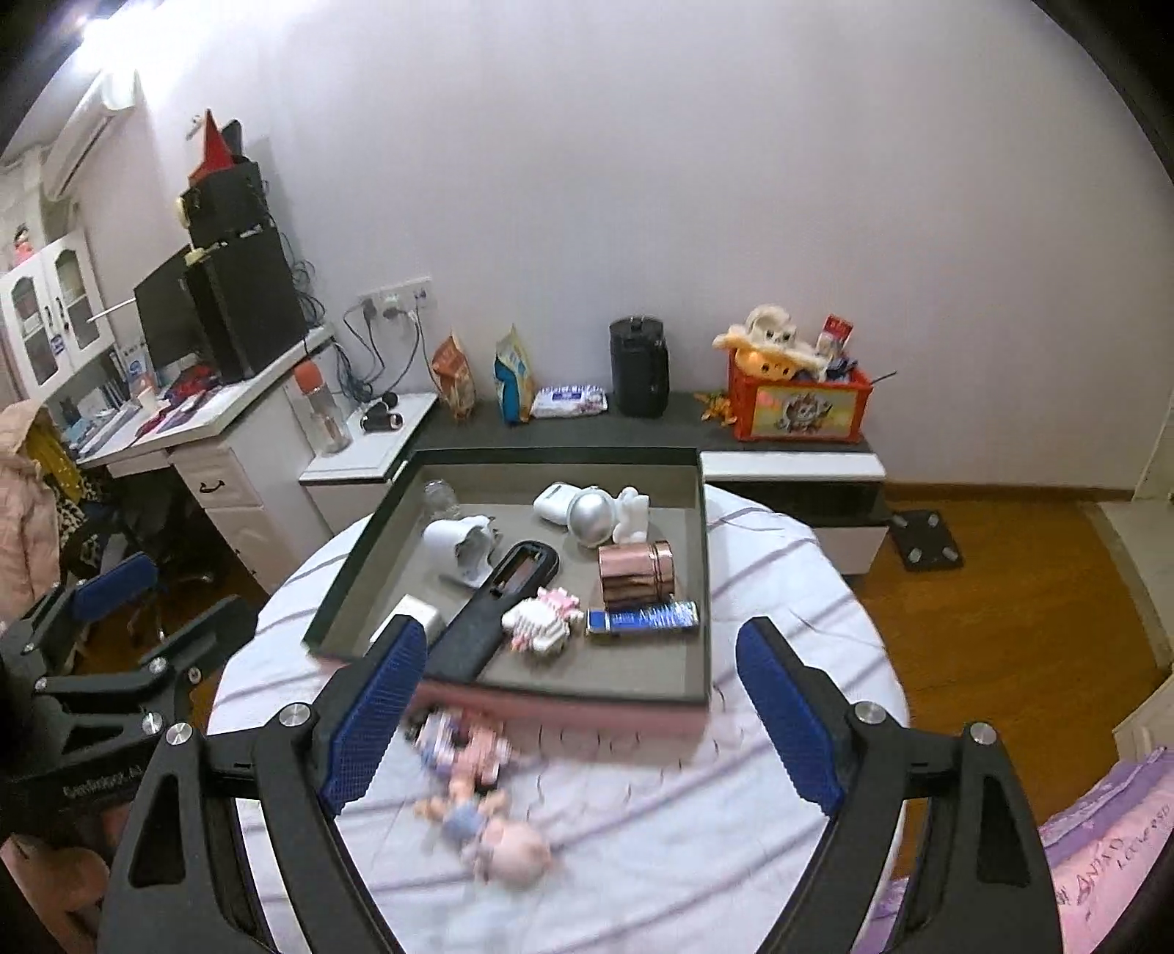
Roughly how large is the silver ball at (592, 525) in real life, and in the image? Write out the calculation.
Real size ≈ 4.9 cm
Opposite edges: (592, 487), (592, 547)
Size in the image = 547 - 487 = 60 px
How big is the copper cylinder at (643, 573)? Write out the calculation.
Real size ≈ 5.1 cm
Opposite edges: (601, 578), (674, 570)
Size in the image = √((674 - 601)² + (578 - 570)²) = 73 px
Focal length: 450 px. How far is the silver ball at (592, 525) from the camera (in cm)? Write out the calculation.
Depth = focal length × real size / size in the image = 450 × 4.9 / 60 = 36.8 cm
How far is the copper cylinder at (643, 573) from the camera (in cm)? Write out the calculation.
Depth = focal length × real size / size in the image = 450 × 5.1 / 73 = 31.4 cm
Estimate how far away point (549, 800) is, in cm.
23.4
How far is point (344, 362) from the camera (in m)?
1.212
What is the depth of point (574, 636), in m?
0.321
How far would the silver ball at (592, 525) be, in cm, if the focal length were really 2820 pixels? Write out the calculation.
Depth = focal length × real size / size in the image = 2820 × 4.9 / 60 = 230.3 cm
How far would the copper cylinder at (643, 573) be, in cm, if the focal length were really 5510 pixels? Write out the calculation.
Depth = focal length × real size / size in the image = 5510 × 5.1 / 73 = 384.9 cm
